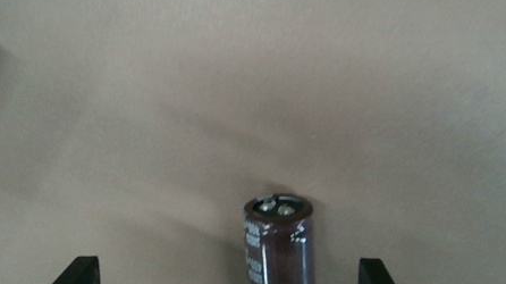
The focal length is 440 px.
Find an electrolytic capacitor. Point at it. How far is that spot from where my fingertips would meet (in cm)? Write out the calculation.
Where the fingertips would meet: at (229, 282), depth: about 16.4 cm
Electrolytic capacitor: at (279, 219), depth: about 17.7 cm
Forward = object depth - fingertip depth = 17.7 - 16.4 = 1.3 cm
Right of the fingertips: about 2.0 cm
Down from the fingertips: about -2.1 cm
Distance = sqrt(forward^2 + right^2 + down^2) = sqrt(1.3^2 + 2.0^2 + (-2.1)^2) = 3.2 cm
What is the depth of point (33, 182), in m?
0.202
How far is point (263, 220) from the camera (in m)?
0.177
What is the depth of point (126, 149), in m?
0.196
